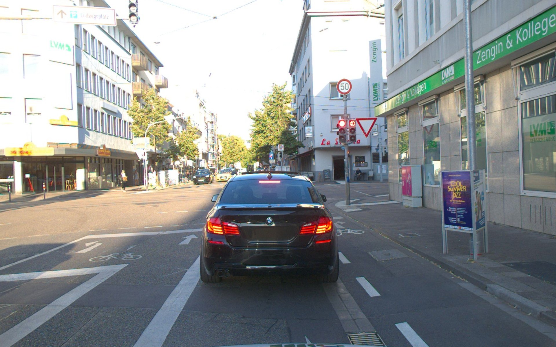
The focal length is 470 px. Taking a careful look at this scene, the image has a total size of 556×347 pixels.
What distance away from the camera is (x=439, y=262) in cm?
707

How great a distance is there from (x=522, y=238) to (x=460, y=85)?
4.79m

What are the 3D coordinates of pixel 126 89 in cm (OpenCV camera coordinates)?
(-1689, -832, 5047)

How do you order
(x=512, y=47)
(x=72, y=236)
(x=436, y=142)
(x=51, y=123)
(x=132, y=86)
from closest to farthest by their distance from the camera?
(x=512, y=47)
(x=72, y=236)
(x=436, y=142)
(x=51, y=123)
(x=132, y=86)

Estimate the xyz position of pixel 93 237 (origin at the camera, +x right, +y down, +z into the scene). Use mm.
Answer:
(-4408, 1491, 10888)

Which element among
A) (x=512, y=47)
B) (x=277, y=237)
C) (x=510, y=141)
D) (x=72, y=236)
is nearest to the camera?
(x=277, y=237)

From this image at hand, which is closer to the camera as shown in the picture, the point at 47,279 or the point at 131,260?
the point at 47,279

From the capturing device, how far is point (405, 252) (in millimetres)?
8074

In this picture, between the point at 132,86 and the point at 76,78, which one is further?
the point at 132,86

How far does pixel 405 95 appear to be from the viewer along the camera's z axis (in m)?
15.4

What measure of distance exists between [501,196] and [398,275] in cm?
498

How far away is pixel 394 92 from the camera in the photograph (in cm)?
1803

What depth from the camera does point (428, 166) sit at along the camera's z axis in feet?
49.4

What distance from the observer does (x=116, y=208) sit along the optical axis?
737 inches

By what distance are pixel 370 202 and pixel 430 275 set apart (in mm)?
11926

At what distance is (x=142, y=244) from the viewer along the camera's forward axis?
32.6 feet

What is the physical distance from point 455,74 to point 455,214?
5.27 metres

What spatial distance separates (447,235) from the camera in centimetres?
916

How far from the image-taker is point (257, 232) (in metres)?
5.66

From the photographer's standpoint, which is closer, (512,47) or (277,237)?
(277,237)

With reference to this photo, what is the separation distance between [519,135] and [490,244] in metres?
3.27

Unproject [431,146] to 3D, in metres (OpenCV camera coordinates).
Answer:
(4.75, -0.75, 14.91)

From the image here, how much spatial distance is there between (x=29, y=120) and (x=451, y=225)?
112 ft
